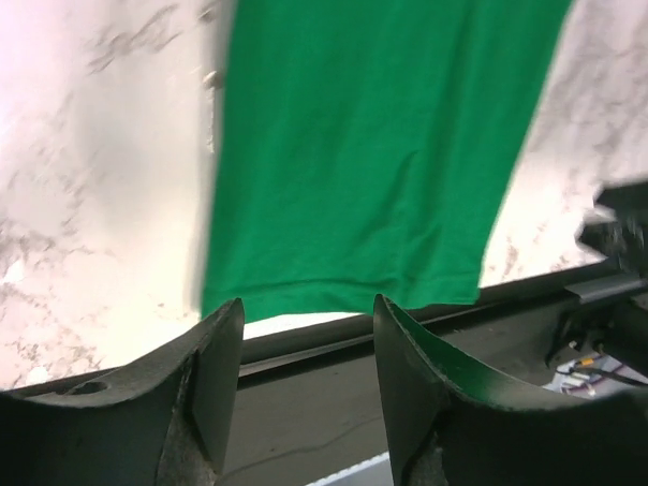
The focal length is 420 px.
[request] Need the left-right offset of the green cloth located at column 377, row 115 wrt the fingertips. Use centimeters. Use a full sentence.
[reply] For the fingers to line up with the green cloth located at column 377, row 115, the hand should shift 3.7cm to the right.
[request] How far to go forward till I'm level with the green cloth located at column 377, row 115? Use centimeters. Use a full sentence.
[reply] Moving straight along its axis, the tool tip reaches the level of the green cloth located at column 377, row 115 after 11.6cm.
